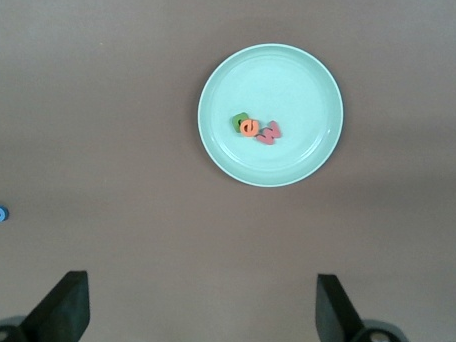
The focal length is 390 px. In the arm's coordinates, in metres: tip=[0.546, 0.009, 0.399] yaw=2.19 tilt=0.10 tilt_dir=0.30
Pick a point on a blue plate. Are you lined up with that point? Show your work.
Blue plate: at (276, 82)
Where the gripper would land: (229, 126)
Gap right in the picture: about 0.066 m
Gap up in the picture: about 0.061 m
Picture right, in the arm's axes = (cos(yaw), sin(yaw)) = (cos(2.19), sin(2.19)) = (-0.580, 0.814)
Picture up, in the arm's axes = (-sin(yaw), cos(yaw)) = (-0.814, -0.580)
Move = gap right * picture right + gap up * picture up = 0.066 * (-0.580, 0.814) + 0.061 * (-0.814, -0.580) = (-0.088, 0.018) m
Target = tip + move = (0.546, 0.009) + (-0.088, 0.018) = (0.458, 0.027) m
Distance to move = sqrt((-0.088)^2 + 0.018^2) = 0.090 m
Lined up (within 0.02 m)? 0.090 >= 0.02, so no
